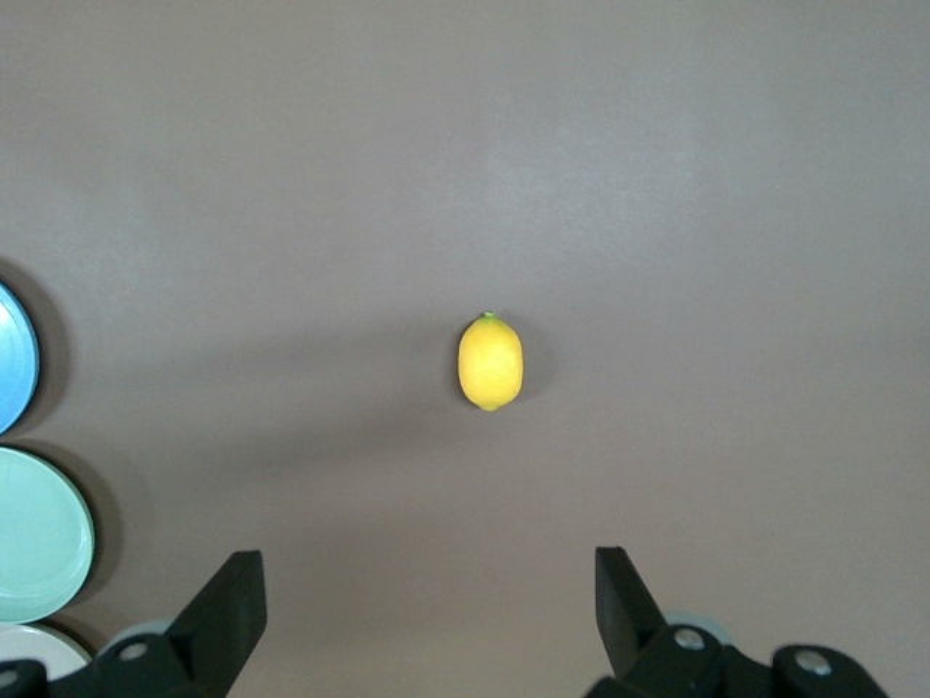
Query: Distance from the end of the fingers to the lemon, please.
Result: 360 millimeters.
